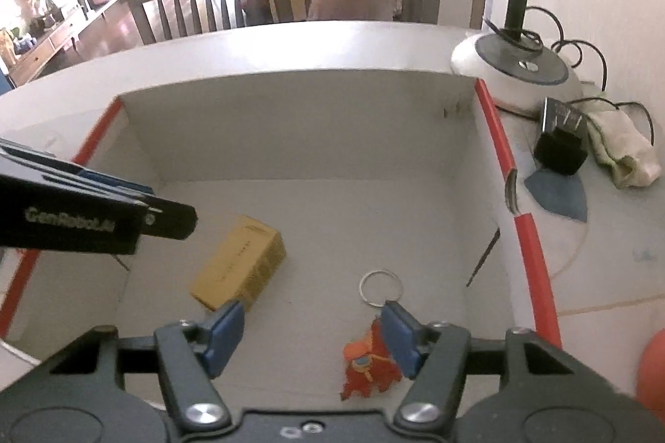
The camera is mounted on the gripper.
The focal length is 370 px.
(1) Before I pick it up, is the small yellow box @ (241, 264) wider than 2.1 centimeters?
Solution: Yes
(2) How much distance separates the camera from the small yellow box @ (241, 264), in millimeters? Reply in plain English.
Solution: The distance between the lens and the small yellow box @ (241, 264) is 230 millimeters.
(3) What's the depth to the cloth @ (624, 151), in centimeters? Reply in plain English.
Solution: The depth of the cloth @ (624, 151) is 28.2 centimeters.
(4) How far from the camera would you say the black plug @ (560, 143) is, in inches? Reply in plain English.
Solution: The estimated depth of the black plug @ (560, 143) from the camera is 10.5 inches.
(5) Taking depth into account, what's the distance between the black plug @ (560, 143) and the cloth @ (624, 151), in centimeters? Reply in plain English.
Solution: The straight-line distance between the black plug @ (560, 143) and the cloth @ (624, 151) is 11.6 centimeters.
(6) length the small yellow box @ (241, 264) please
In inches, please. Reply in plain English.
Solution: The overall length of the small yellow box @ (241, 264) works out to 2.7 inches.
